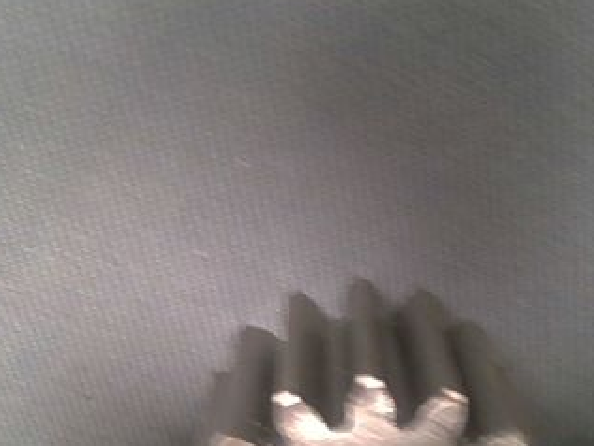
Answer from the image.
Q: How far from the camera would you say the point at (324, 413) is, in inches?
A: The range from the camera to the point at (324, 413) is 2.8 inches.
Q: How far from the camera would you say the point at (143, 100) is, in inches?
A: The range from the camera to the point at (143, 100) is 3.4 inches.
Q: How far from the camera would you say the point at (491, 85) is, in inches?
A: The range from the camera to the point at (491, 85) is 3.3 inches.
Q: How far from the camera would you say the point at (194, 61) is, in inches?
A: The range from the camera to the point at (194, 61) is 3.3 inches.
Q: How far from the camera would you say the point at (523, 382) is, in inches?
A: The range from the camera to the point at (523, 382) is 3.9 inches.
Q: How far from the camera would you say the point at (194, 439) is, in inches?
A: The range from the camera to the point at (194, 439) is 4.1 inches.
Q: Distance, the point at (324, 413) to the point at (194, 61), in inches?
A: The distance separating the point at (324, 413) and the point at (194, 61) is roughly 1.7 inches.
